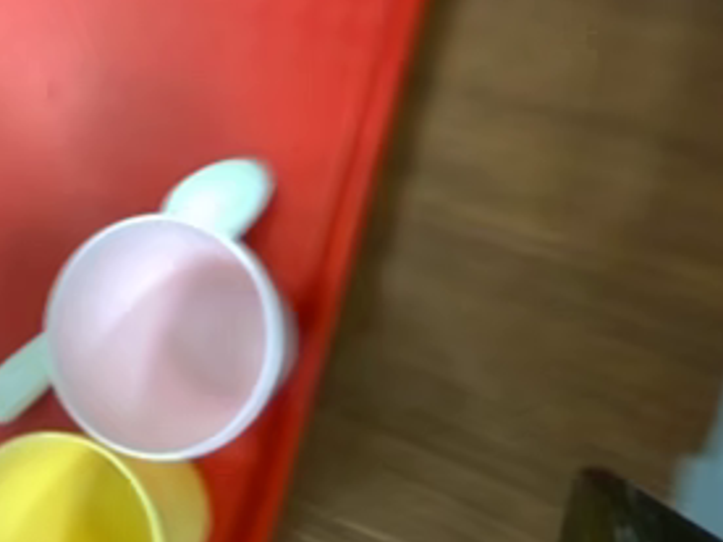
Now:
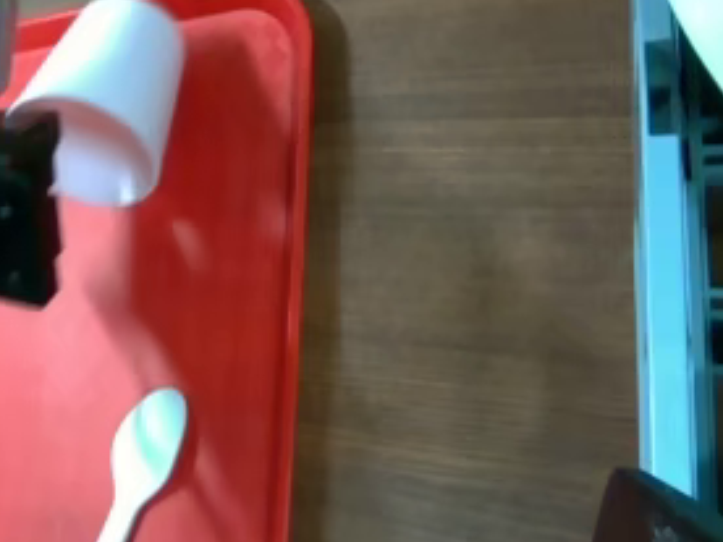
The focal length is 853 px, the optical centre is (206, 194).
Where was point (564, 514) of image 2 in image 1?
[646, 297]
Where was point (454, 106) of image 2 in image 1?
out of view
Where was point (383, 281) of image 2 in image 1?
[498, 37]
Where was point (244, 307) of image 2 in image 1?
[331, 37]
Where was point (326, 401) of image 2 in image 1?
[408, 151]
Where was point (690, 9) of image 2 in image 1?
out of view
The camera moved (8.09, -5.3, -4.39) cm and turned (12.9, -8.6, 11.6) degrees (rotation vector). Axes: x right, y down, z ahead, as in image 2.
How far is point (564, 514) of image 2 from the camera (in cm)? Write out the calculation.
In image 1: (646, 297)
Lens distortion: small
Corrected for the turn = (646, 297) rotated by (-12.9, 8.6, -11.6) degrees = (883, 400)
Disparity in x = 883 − 564 = 319 px
Pixels from centre = 883 − 206 = 677 px
Depth = (focal length × move right − pixels from centre × move ahead) ÷ disparity = (853 × 8.09 − 677 × (-4.39)) ÷ 319 = (6900.77 − (-2972.03)) ÷ 319 = 9872.8 ÷ 319 = 30.9 cm
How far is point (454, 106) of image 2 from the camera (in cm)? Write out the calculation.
In image 1: out of view, so can't triangulate
Estimated depth ≈ 37.4 cm
